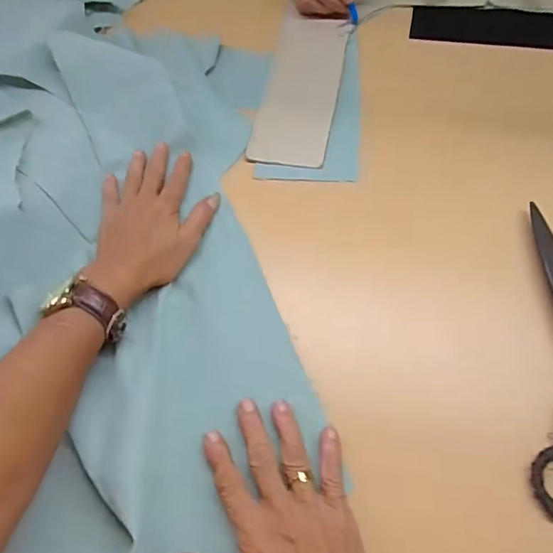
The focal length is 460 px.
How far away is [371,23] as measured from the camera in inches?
19.53

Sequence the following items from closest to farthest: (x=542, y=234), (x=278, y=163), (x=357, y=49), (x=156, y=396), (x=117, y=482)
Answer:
(x=117, y=482)
(x=156, y=396)
(x=542, y=234)
(x=278, y=163)
(x=357, y=49)

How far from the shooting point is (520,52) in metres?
0.470

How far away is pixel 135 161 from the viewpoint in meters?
0.425

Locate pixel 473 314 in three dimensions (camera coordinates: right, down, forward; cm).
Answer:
(15.8, 3.0, 36.6)

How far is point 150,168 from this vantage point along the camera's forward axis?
0.420 meters

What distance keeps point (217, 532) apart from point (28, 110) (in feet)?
1.310

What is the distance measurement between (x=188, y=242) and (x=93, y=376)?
0.125m

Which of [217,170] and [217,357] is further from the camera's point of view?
[217,170]

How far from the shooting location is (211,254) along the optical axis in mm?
385

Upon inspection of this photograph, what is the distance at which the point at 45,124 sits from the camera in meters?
0.430

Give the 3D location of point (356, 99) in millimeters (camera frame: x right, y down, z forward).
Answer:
(78, -173, 447)

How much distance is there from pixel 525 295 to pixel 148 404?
0.288 metres

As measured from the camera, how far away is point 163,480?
0.297m

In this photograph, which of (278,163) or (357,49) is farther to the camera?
(357,49)

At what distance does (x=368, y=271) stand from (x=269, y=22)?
12.56 inches

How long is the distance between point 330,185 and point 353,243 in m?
0.057

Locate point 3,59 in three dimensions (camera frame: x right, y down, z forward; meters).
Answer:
(-0.260, -0.207, 0.435)

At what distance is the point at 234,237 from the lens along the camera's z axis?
1.297 ft

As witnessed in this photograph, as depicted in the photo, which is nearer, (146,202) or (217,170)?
(146,202)

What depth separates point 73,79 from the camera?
1.428 ft

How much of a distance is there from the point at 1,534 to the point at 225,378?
0.551 feet

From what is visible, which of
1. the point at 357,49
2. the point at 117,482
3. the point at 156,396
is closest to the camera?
the point at 117,482
